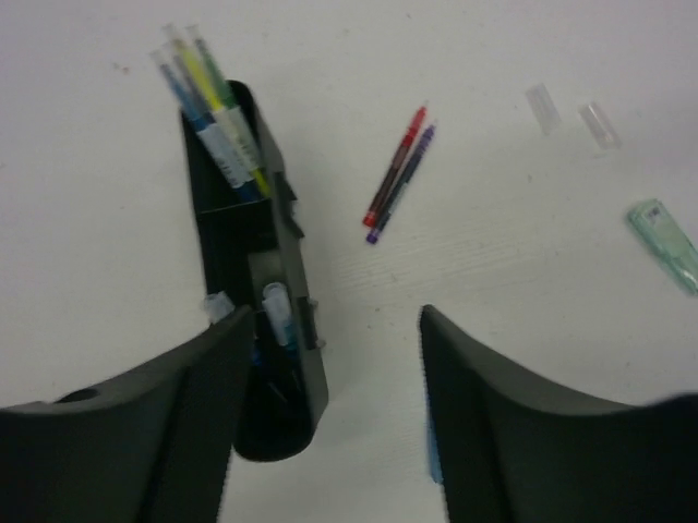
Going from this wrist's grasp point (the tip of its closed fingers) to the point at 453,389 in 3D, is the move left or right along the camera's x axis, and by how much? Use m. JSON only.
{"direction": "right", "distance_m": 0.035}

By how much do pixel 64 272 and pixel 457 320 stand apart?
13.41 inches

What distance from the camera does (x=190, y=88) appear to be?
0.872ft

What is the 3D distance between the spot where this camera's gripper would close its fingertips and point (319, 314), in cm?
20.6

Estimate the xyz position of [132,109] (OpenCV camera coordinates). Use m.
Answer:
(-0.206, -0.143, 0.389)

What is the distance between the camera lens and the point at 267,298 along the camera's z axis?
238 mm

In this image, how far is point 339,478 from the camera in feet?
1.09

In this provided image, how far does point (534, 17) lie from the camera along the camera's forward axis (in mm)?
380

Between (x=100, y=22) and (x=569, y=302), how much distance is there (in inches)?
19.62

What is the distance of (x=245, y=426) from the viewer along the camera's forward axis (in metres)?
0.26

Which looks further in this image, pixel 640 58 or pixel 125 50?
pixel 125 50

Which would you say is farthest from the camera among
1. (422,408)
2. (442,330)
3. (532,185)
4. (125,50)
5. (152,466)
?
(125,50)

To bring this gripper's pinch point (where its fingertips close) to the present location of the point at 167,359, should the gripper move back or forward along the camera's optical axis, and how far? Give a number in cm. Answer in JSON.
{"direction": "back", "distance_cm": 4.8}

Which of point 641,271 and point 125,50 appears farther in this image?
point 125,50

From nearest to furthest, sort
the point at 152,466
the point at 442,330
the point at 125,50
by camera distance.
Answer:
1. the point at 152,466
2. the point at 442,330
3. the point at 125,50

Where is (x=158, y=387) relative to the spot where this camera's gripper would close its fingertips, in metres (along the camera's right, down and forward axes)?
(-0.032, 0.001, -0.062)

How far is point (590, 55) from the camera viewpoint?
37.2 centimetres

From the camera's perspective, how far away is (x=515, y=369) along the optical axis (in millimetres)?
97

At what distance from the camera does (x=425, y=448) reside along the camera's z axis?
331mm

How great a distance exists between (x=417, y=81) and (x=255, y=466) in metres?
0.35

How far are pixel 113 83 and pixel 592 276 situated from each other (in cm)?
45.9

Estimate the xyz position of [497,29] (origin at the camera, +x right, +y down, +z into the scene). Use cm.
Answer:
(12.8, -21.2, 38.0)

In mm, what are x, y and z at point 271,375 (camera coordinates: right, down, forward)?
(-57, 75, 288)

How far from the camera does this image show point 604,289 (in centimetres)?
34.2

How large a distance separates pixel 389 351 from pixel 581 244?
0.594ft

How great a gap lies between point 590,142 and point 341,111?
21.6cm

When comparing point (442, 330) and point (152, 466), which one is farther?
point (442, 330)
